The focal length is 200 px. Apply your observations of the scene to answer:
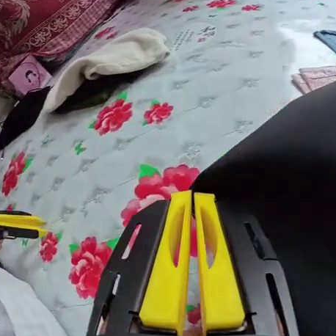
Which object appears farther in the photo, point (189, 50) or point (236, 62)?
point (189, 50)

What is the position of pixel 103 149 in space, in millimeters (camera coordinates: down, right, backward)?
(-44, -143, -451)

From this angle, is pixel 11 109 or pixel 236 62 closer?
pixel 236 62

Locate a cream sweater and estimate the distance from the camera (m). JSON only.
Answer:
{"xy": [113, 59], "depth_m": 0.514}

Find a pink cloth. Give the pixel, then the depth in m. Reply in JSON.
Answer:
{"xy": [319, 78], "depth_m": 0.312}

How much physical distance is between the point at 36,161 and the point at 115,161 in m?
0.341

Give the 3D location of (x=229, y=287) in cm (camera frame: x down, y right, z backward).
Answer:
(4.1, 2.1, -6.1)

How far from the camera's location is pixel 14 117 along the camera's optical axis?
784 millimetres

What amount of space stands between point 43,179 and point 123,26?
828 millimetres

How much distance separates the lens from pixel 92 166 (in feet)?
1.438

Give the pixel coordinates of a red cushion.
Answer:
[43,7]

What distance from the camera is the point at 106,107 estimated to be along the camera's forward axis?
1.756 feet

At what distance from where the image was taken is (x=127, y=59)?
52.8 centimetres

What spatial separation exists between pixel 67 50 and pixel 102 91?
2.219ft

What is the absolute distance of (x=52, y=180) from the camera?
483 mm

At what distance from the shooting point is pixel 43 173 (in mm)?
524

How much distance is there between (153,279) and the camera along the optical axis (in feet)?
0.221

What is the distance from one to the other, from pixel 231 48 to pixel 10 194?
78.3 cm

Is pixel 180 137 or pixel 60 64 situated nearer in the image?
pixel 180 137

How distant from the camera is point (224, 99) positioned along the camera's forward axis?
0.382m
